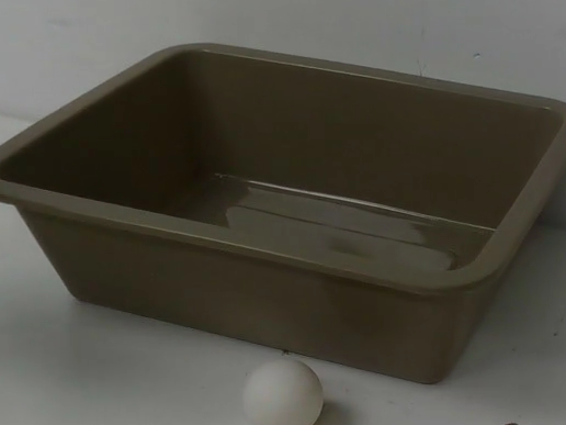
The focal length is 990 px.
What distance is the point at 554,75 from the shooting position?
63.3cm

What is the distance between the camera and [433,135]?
0.661 meters

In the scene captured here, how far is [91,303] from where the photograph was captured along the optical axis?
63.5 centimetres

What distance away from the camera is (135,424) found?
537mm

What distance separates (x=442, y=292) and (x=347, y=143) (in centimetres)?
24.9

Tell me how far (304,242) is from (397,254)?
0.213 ft

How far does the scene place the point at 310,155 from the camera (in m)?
0.716

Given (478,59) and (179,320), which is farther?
(478,59)

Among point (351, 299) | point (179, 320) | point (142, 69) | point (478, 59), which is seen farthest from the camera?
point (142, 69)

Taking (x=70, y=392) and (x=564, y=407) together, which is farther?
(x=70, y=392)

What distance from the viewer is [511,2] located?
0.624 metres

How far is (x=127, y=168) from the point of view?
692 millimetres

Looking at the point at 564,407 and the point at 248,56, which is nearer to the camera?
the point at 564,407

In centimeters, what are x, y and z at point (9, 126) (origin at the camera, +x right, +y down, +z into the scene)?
(-21.8, -6.8, 87.0)

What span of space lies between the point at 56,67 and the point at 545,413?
0.501m

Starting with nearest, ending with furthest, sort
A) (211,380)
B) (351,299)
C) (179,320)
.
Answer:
(351,299), (211,380), (179,320)

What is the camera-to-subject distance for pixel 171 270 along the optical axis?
561 millimetres

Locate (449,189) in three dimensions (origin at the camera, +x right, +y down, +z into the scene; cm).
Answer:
(11.2, -1.7, 67.5)

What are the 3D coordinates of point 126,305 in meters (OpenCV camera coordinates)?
(-0.092, 0.056, 0.616)

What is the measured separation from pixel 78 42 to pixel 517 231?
0.436 m

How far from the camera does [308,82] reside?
68.9 cm

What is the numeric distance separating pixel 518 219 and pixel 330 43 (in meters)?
0.243

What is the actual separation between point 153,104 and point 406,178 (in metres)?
0.179
